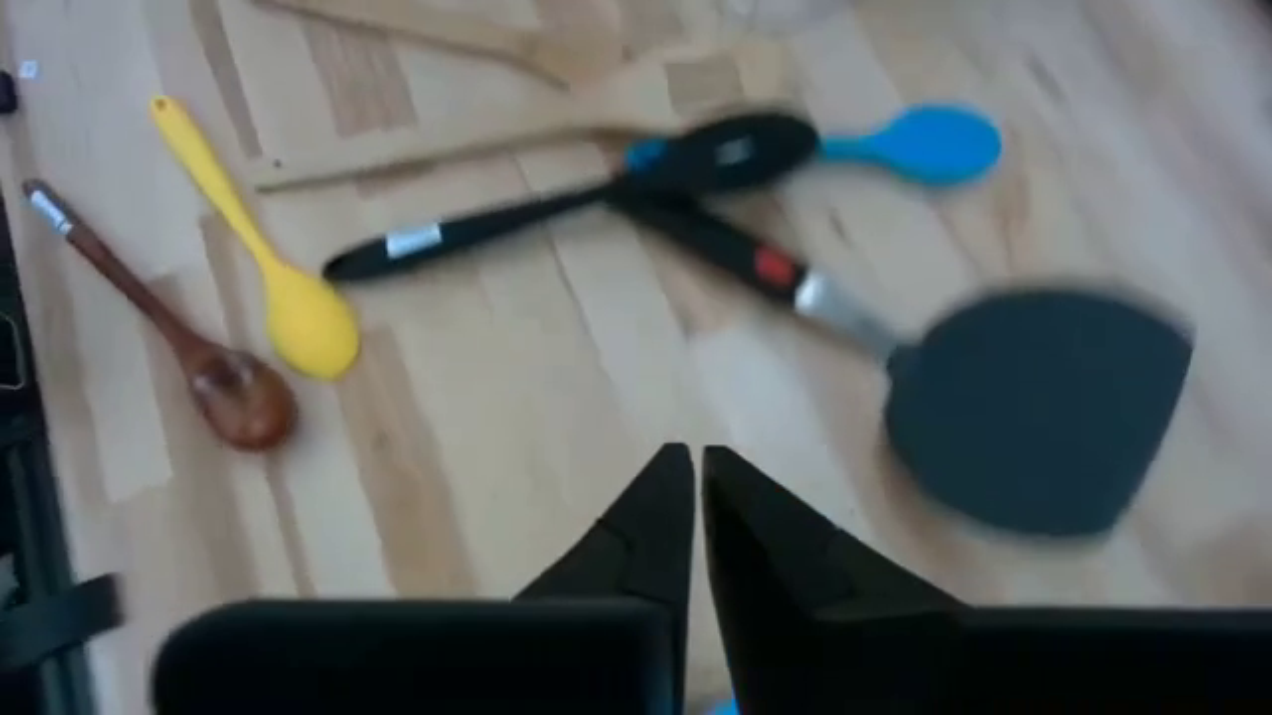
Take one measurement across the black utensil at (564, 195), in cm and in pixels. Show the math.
Physical size ≈ 24.7 cm
Edge pixels: (352, 249), (817, 133)
Size in the image = √((817 - 352)² + (249 - 133)²) = 479 px
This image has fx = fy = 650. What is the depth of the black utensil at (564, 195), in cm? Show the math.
Depth = focal length × physical size / size in the image = 650 × 24.7 / 479 = 33.5 cm
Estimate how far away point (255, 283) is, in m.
0.347
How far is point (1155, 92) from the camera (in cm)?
36.8
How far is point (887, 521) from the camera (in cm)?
31.1
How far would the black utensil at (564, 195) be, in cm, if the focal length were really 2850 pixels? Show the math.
Depth = focal length × physical size / size in the image = 2850 × 24.7 / 479 = 147.0 cm
